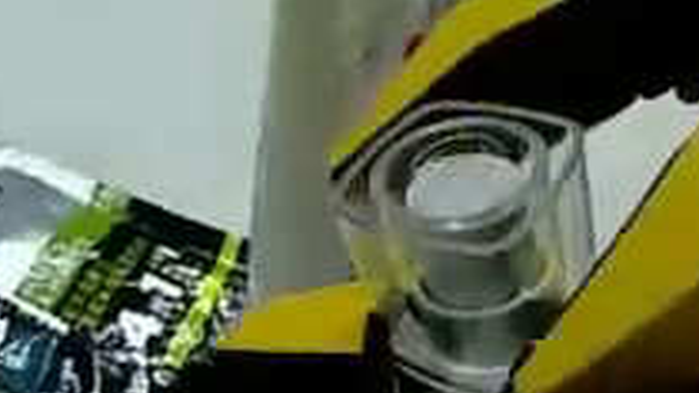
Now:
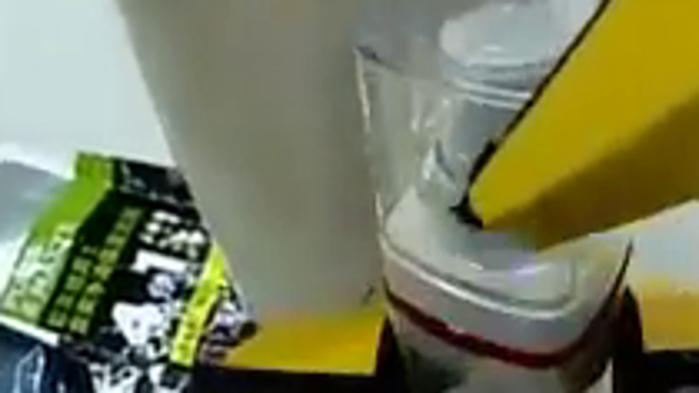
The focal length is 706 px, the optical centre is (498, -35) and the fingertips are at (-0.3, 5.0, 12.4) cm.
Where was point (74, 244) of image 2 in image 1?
[89, 257]
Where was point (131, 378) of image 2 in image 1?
[129, 367]
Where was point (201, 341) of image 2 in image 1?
[192, 349]
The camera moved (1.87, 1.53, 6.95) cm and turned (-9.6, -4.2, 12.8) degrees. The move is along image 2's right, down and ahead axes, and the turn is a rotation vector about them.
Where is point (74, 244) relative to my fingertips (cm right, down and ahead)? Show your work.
In image 1: (89, 257)
Lens distortion: too large to triangulate
Depth: about 18.4 cm
Right of the camera: about -13.6 cm
Down from the camera: about 9.0 cm
From the fingertips = (right, down, depth) - fingertips = (-13.6, 9.0, 18.4) - (-0.3, 5.0, 12.4) = (-13.3, 4.0, 6.0) cm
Would closing now pinch that exact spot? no
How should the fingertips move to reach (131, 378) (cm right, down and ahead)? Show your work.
In image 1: (129, 367)
Lens distortion: too large to triangulate
Depth: about 14.9 cm
Right of the camera: about -10.0 cm
Down from the camera: about 11.2 cm
From the fingertips = (right, down, depth) - fingertips = (-10.0, 11.2, 14.9) - (-0.3, 5.0, 12.4) = (-9.7, 6.2, 2.5) cm
Would closing now pinch that exact spot? no
